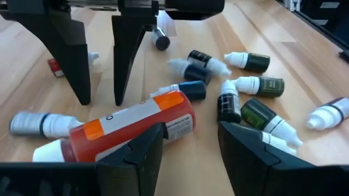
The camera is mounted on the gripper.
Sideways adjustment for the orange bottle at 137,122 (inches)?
left 1.3

